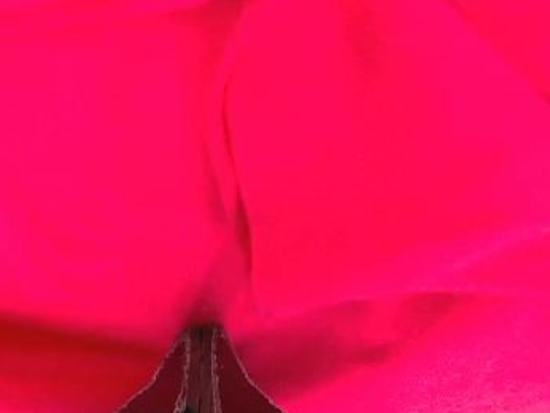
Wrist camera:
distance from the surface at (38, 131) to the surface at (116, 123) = 1.7 centimetres
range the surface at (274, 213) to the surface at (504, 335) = 6.5 centimetres
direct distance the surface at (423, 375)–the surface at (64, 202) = 9.6 centimetres
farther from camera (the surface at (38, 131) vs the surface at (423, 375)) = the surface at (423, 375)
